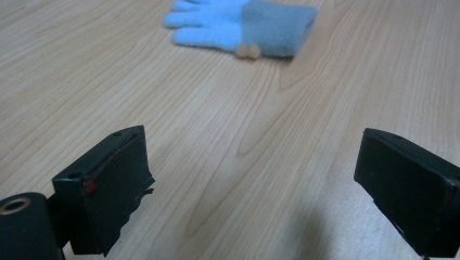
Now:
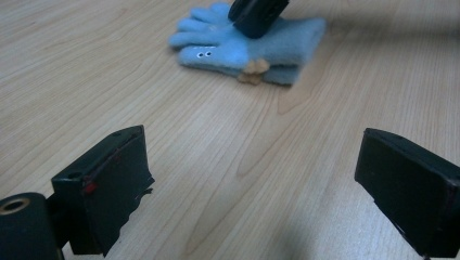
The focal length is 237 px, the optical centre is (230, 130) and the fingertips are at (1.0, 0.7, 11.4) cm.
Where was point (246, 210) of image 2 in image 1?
[248, 190]
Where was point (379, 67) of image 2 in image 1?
[387, 37]
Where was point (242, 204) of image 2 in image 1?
[244, 183]
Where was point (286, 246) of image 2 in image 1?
[292, 226]
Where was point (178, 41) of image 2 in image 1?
[172, 23]
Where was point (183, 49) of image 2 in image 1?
[178, 30]
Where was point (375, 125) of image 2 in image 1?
[384, 97]
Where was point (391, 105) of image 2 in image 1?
[401, 76]
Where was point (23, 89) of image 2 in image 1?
[15, 76]
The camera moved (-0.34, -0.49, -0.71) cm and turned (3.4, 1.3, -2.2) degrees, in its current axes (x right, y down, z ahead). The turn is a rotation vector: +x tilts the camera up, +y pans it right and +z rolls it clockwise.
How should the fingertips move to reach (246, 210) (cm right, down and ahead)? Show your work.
In image 1: (248, 190)
Lens distortion: small
With the camera's turn undone = (248, 190) rotated by (-3.4, -1.3, 2.2) degrees = (240, 206)
Shift in x = 240 - 246 = -6 px, too small to triangulate
Estimated depth ≈ 12.9 cm
Right of the camera = (x - centre x) * depth / focal length = (246 - 230) * 12.9 / 237 = 0.9 cm
Down from the camera = (y - centre y) * depth / focal length = (210 - 130) * 12.9 / 237 = 4.4 cm
Offset = (right, down, depth) - fingertips = (0.9, 4.4, 12.9) - (1.0, 0.7, 11.4) = (-0.1, 3.7, 1.5) cm
Between the fingers? no
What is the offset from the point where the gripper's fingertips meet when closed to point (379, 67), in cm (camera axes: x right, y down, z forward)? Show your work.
In image 1: (387, 37)
Lens distortion: small
With the camera's turn undone = (387, 37) rotated by (-3.4, -1.3, 2.2) degrees = (379, 60)
Shift in y = 60 - 67 = -7 px, too small to triangulate
Estimated depth ≈ 20.9 cm
Right of the camera ≈ 13.3 cm
Down from the camera ≈ -5.6 cm
Offset = (right, down, depth) - fingertips = (13.3, -5.6, 20.9) - (1.0, 0.7, 11.4) = (12.3, -6.3, 9.5) cm
Between the fingers? no
